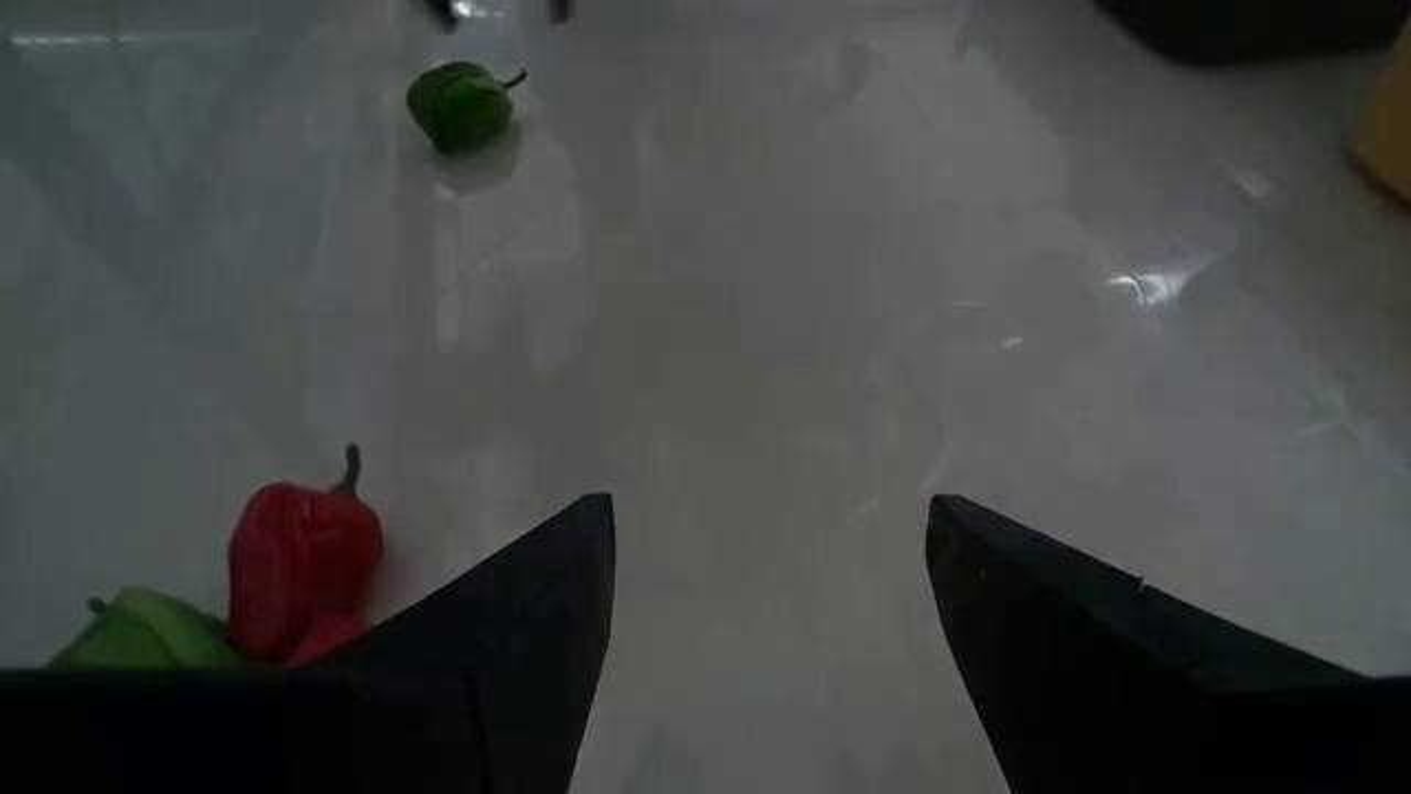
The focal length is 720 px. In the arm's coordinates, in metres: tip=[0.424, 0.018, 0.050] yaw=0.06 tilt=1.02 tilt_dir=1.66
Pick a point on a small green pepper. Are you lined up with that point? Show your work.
Small green pepper: pixel (457, 98)
Going straight down, the gripper lands at: (770, 653)
Error right in the image ≈ -0.102 m
Error up in the image ≈ 0.183 m
Image right, in the arm's axes = (cos(yaw), sin(yaw)) = (cos(0.06), sin(0.06)) = (0.998, 0.060)
Image up, in the arm's axes = (-sin(yaw), cos(yaw)) = (-0.060, 0.998)
Move = error right · image right + error up · image up = -0.102 · (0.998, 0.060) + 0.183 · (-0.060, 0.998) = (-0.113, 0.177) m
Target = tip + move = (0.424, 0.018) + (-0.113, 0.177) = (0.311, 0.195) m
Distance to move = √((-0.113)² + 0.177²) = 0.210 m
Lined up (within 0.02 m)? 0.210 ≥ 0.02, so no
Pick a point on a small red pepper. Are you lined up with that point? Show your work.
Small red pepper: pixel (305, 541)
Going straight down, the gripper lands at: (770, 653)
Error right in the image ≈ -0.095 m
Error up in the image ≈ 0.014 m
Image right, in the arm's axes = (cos(yaw), sin(yaw)) = (cos(0.06), sin(0.06)) = (0.998, 0.060)
Image up, in the arm's axes = (-sin(yaw), cos(yaw)) = (-0.060, 0.998)
Move = error right · image right + error up · image up = -0.095 · (0.998, 0.060) + 0.014 · (-0.060, 0.998) = (-0.096, 0.008) m
Target = tip + move = (0.424, 0.018) + (-0.096, 0.008) = (0.328, 0.026) m
Distance to move = √((-0.096)² + 0.008²) = 0.096 m
Lined up (within 0.02 m)? 0.096 ≥ 0.02, so no
